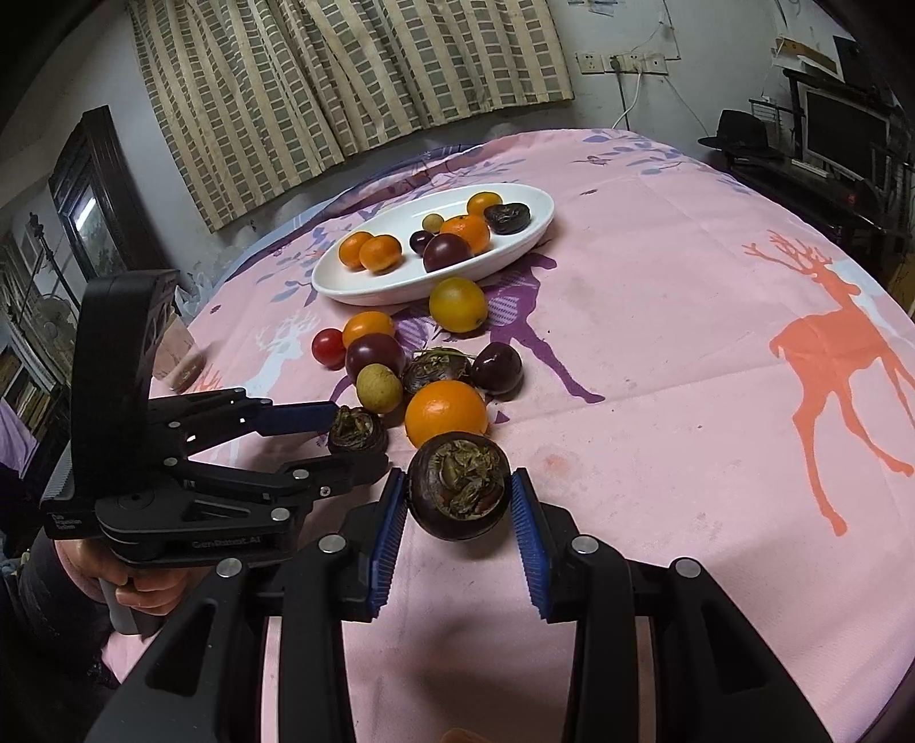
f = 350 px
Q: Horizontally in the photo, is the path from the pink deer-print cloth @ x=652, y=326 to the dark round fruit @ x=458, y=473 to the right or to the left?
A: left
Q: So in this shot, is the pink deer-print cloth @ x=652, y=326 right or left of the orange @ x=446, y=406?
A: right
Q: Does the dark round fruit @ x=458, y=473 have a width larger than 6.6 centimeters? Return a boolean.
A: false
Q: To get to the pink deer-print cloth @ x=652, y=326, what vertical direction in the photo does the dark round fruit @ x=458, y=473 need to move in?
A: up
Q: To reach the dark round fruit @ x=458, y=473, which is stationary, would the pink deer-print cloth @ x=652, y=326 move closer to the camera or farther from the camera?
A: closer
